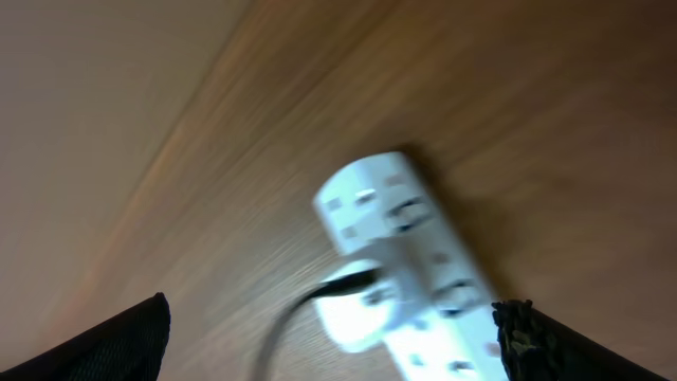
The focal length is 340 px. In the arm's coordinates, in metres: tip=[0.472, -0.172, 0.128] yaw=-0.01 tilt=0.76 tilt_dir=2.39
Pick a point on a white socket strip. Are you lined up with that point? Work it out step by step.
White socket strip: pixel (398, 310)
Where the gripper would land if lowered straight down: (457, 261)
Error right in the image ≈ -0.019 m
Error up in the image ≈ -0.021 m
Image right, in the arm's axes = (cos(yaw), sin(yaw)) = (cos(-0.01), sin(-0.01)) = (1.000, -0.010)
Image up, in the arm's axes = (-sin(yaw), cos(yaw)) = (0.010, 1.000)
Move = error right × image right + error up × image up = -0.019 × (1.000, -0.010) + (-0.021) × (0.010, 1.000) = (-0.019, -0.021) m
New position = tip + move = (0.472, -0.172) + (-0.019, -0.021) = (0.453, -0.193) m
Length of the move = √((-0.019)² + (-0.021)²) = 0.028 m
Lined up (within 0.02 m)? 0.028 ≥ 0.02, so no
